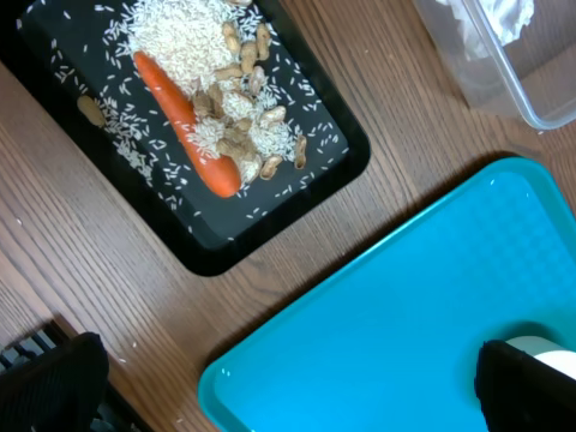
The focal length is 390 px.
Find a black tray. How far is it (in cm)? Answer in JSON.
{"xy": [213, 228], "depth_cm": 36.3}
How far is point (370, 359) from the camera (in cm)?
41.6
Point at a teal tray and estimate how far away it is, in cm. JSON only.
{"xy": [485, 274], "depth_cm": 39.9}
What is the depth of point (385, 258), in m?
0.386
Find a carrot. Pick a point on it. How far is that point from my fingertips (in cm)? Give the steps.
Where the fingertips would meet: at (289, 355), depth: about 9.5 cm
Carrot: at (217, 172), depth: about 32.3 cm
Forward = object depth - fingertip depth = 32.3 - 9.5 = 22.8 cm
Right of the fingertips: about -6.1 cm
Down from the fingertips: about -7.1 cm
Total distance = sqrt(forward^2 + right^2 + down^2) = sqrt(22.8^2 + (-6.1)^2 + (-7.1)^2) = 24.6 cm
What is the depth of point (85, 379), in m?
0.086
